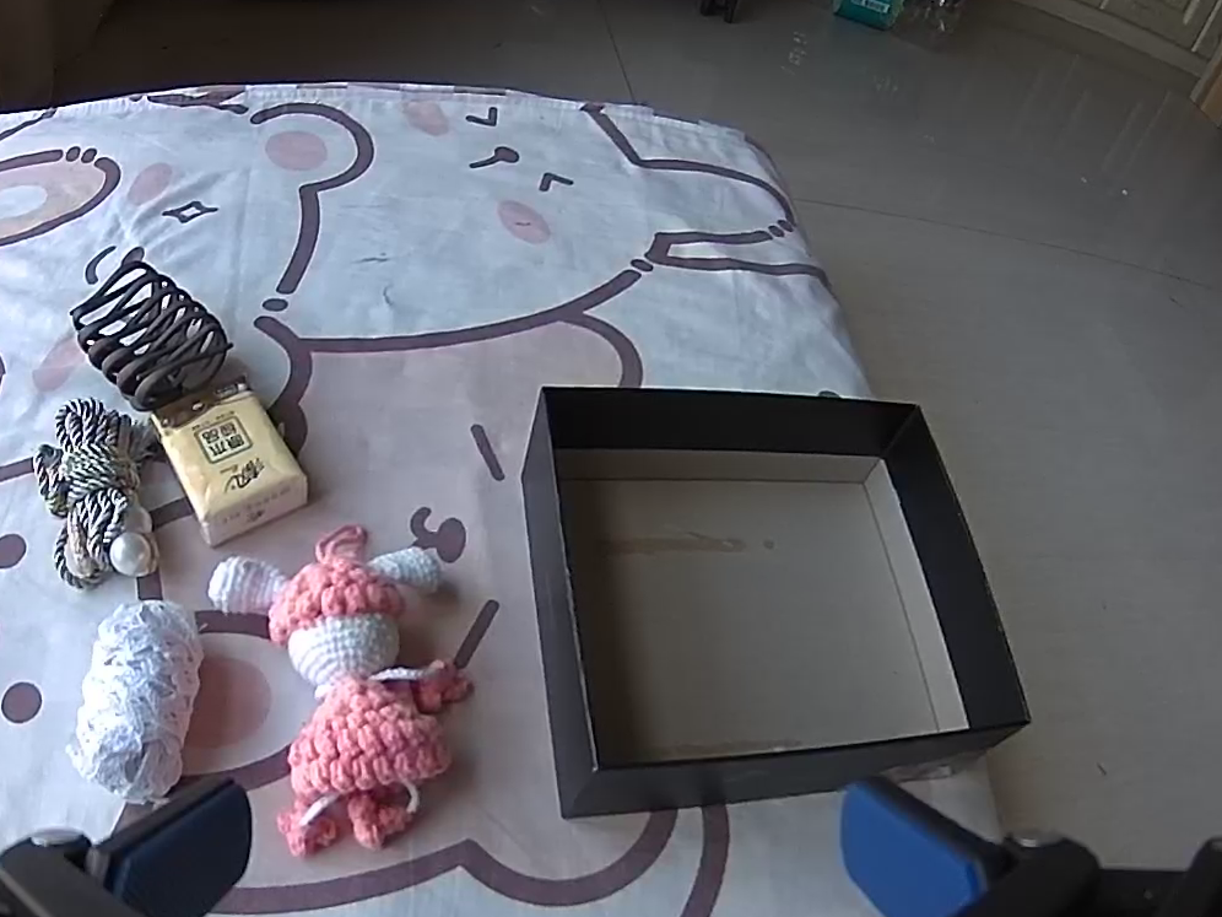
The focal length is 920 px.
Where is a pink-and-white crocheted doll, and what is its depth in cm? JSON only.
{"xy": [361, 758], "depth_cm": 33.3}
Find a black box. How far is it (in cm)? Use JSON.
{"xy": [763, 597], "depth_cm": 44.8}
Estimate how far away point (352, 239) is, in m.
0.545
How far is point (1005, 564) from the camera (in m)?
0.718
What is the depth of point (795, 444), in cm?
46.2
